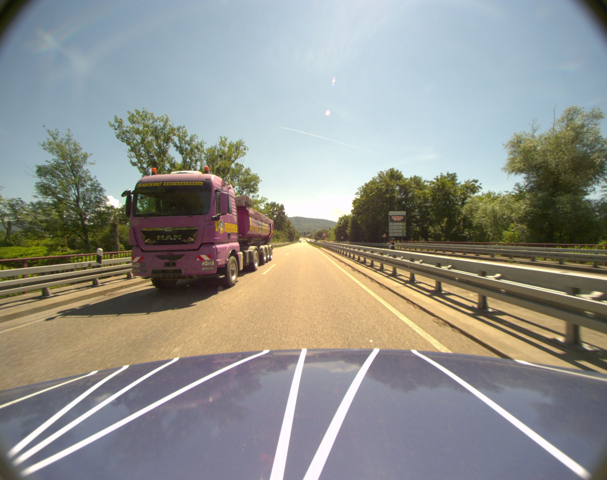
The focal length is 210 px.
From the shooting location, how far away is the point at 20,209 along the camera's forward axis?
1390 inches

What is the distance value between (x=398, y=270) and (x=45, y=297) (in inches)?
397

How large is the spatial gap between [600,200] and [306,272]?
29504mm

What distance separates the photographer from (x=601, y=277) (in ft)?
30.3

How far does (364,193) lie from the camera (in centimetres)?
5103

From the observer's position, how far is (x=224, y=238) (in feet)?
21.8

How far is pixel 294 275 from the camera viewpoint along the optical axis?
995cm

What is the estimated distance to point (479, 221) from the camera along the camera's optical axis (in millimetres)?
24173

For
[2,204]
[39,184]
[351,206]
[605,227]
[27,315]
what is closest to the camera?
[27,315]

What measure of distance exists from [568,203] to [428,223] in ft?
54.2

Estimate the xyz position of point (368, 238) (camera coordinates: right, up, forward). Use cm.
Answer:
(1438, 90, 4796)

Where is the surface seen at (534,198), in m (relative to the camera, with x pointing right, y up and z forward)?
(27.30, 5.19, 25.32)

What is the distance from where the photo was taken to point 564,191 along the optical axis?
916 inches

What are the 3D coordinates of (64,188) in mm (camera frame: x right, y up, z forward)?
(-41944, 9404, 37232)

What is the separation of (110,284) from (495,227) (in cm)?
3133

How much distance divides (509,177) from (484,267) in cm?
2701

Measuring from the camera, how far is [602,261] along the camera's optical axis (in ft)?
31.0

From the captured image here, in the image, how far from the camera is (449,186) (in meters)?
31.2

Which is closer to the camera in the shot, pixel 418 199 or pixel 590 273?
pixel 590 273

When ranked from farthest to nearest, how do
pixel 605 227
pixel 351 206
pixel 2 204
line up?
pixel 351 206 → pixel 605 227 → pixel 2 204

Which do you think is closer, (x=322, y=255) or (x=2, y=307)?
(x=2, y=307)

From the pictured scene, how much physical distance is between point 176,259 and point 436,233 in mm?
33956

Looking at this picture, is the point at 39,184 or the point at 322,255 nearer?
the point at 322,255
